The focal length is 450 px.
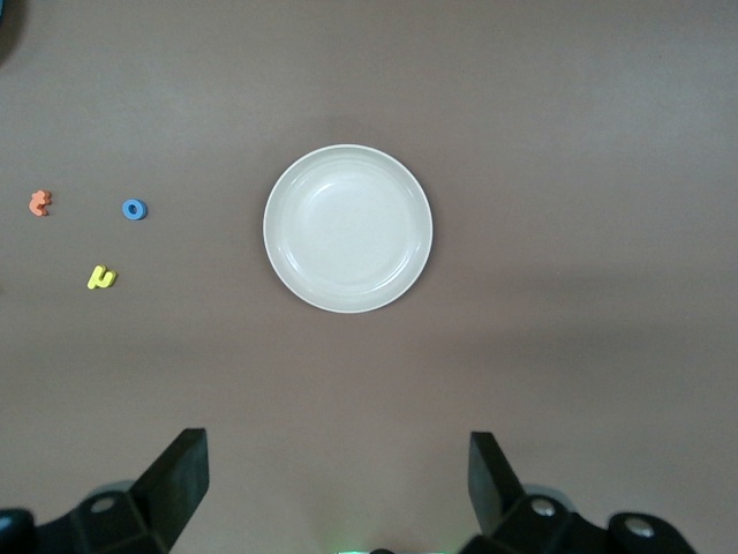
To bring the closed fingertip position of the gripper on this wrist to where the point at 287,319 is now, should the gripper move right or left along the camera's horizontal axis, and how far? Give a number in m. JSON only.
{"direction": "left", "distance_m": 0.098}

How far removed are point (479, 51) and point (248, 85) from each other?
10.52 inches

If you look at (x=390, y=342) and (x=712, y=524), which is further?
(x=712, y=524)

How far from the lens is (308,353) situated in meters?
0.59

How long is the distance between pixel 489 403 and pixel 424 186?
0.983ft

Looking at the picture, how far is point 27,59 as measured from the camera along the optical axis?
0.51 meters

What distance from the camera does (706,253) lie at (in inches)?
21.58

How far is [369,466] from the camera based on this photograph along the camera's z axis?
622 millimetres

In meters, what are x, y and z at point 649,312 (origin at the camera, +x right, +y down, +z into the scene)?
(0.355, 0.043, 0.566)

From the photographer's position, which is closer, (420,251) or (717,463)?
(420,251)

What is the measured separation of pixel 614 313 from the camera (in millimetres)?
567

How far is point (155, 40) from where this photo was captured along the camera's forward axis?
50.6cm

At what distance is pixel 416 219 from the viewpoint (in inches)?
20.96

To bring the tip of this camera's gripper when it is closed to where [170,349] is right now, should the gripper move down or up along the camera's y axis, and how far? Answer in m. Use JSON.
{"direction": "down", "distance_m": 0.033}

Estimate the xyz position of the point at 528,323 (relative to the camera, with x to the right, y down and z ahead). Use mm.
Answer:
(201, 58, 572)

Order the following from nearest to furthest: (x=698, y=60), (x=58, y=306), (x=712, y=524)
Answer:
(x=698, y=60) < (x=58, y=306) < (x=712, y=524)

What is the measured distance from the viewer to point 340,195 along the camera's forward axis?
0.54m

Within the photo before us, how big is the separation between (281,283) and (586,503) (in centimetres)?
52.7

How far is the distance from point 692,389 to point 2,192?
0.92m

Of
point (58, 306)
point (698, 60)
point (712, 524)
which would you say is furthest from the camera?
point (712, 524)

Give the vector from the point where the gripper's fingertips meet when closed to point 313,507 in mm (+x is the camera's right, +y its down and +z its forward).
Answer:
(-74, 269, 476)

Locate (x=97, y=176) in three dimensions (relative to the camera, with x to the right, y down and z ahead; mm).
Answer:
(-335, -125, 539)

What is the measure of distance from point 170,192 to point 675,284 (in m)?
0.64

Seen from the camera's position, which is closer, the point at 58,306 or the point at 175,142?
the point at 175,142

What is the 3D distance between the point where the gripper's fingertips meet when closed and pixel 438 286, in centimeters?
41.4

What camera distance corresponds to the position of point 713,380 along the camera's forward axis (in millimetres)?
584

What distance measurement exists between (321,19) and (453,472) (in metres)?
0.60
